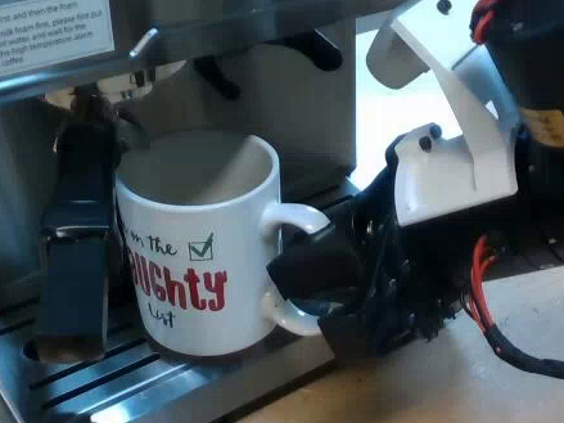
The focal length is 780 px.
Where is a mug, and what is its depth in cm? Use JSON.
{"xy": [203, 211], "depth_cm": 35.3}
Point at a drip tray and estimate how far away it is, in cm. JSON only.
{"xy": [145, 400], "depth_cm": 40.1}
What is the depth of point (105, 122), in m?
0.33
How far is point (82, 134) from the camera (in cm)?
32.2
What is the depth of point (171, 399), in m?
0.40
